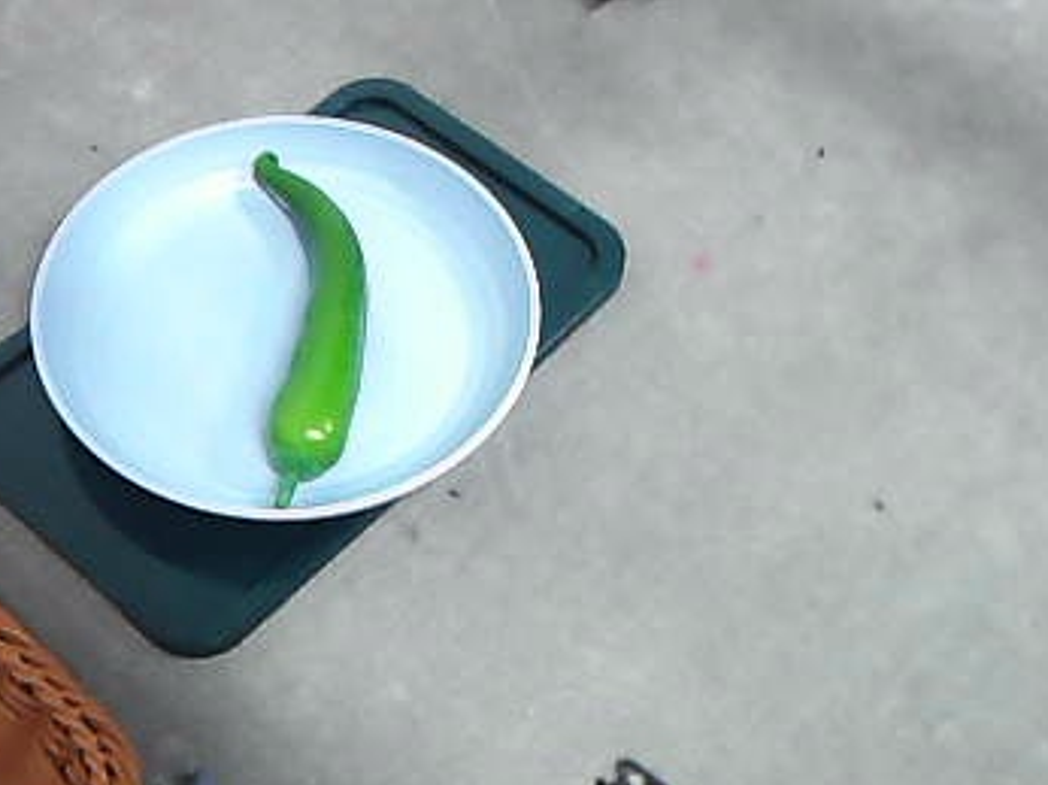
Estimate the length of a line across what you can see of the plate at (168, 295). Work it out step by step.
Physical size ≈ 19.9 cm
Edge pixels: (31, 318), (537, 318)
Size in the image = 537 − 31 = 506 px
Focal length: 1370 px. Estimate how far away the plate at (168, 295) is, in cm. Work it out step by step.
Depth = focal length × physical size / size in the image = 1370 × 19.9 / 506 = 53.9 cm
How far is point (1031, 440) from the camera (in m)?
0.557
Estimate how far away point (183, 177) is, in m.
0.589
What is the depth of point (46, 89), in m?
0.641
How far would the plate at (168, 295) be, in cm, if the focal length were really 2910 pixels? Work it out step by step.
Depth = focal length × physical size / size in the image = 2910 × 19.9 / 506 = 114.4 cm
